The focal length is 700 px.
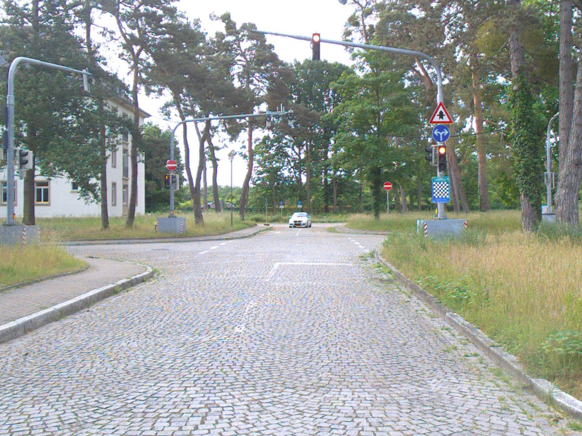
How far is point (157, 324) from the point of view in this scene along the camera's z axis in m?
9.80

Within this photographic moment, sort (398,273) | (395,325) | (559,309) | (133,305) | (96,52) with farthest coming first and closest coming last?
(96,52) → (398,273) → (133,305) → (395,325) → (559,309)

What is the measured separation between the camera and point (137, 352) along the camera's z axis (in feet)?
25.9

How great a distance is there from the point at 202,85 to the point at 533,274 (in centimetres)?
3958

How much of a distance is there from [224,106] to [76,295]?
3350cm

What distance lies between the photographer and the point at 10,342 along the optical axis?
938cm

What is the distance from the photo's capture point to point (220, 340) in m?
8.34

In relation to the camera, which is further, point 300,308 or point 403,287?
point 403,287

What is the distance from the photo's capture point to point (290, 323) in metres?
9.50

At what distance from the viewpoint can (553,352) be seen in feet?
21.4

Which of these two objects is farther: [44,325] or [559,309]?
[44,325]

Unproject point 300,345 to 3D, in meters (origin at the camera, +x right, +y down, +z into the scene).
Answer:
(0.11, 1.39, 7.98)

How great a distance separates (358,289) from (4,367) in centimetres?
760

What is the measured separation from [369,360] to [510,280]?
10.8 feet

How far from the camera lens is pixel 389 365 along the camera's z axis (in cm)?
702

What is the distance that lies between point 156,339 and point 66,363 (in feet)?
4.35

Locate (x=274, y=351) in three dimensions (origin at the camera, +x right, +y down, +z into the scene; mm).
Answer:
(-179, 1389, 7684)

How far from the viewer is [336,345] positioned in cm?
804

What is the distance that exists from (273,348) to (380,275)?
968 centimetres

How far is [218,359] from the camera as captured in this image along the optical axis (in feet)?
24.0

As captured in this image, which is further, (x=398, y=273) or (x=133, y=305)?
(x=398, y=273)

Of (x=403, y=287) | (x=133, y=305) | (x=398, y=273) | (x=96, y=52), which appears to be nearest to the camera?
(x=133, y=305)

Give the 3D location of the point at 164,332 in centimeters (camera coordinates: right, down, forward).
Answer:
(-162, 140, 916)
